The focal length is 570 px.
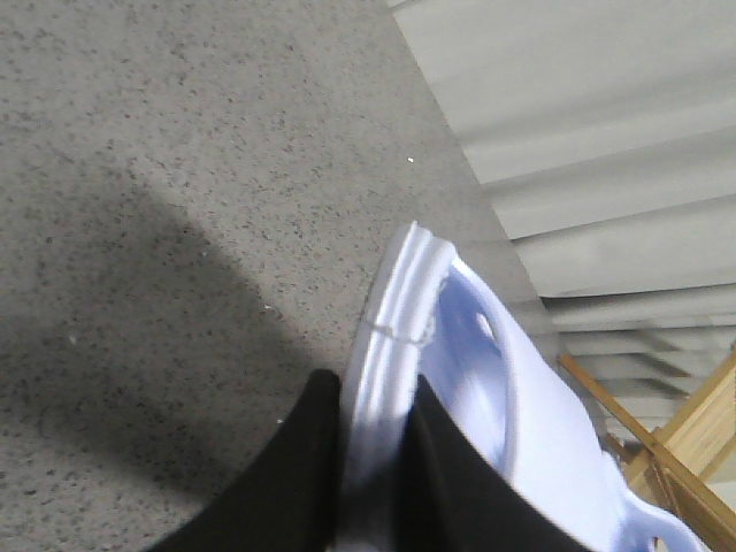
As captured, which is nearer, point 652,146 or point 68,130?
point 68,130

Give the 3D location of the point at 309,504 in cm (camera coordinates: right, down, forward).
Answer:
(-0.7, 3.1, 7.0)

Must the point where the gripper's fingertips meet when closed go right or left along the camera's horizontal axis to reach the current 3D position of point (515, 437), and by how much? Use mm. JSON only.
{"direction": "right", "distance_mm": 33}

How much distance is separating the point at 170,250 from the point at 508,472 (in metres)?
0.184

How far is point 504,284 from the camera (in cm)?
72.5

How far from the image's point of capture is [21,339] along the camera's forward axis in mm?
193

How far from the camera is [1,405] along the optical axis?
186 mm

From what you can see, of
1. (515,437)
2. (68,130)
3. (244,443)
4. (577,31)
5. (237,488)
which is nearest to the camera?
(237,488)

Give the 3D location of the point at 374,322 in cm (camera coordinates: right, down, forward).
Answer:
(0.1, 1.2, 9.9)

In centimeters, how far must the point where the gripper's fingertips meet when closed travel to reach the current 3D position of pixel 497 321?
4.9

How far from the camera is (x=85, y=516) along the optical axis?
20.7cm

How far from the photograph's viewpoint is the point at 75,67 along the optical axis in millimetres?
223

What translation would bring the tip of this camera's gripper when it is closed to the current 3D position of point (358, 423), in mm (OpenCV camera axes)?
(-1, -5, -24)

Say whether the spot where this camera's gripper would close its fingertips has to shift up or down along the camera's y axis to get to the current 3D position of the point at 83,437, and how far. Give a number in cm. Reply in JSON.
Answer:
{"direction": "down", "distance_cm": 3.4}

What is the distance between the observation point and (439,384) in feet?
0.468

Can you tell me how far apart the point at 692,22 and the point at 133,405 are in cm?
53.2

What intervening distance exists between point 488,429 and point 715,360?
1.105 meters

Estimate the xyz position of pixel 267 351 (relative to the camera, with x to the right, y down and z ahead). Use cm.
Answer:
(-5.4, 5.2, 30.2)

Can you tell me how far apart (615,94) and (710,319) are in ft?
1.854

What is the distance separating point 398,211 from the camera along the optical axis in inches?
18.54

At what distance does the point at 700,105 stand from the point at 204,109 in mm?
476

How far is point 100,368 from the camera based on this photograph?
218 millimetres

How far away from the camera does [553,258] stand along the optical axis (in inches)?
32.02

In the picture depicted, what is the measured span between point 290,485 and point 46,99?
19.6cm

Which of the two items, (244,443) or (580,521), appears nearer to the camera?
(580,521)

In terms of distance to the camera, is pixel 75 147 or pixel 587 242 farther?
pixel 587 242

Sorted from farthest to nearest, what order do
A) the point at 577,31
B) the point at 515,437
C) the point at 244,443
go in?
the point at 577,31
the point at 244,443
the point at 515,437
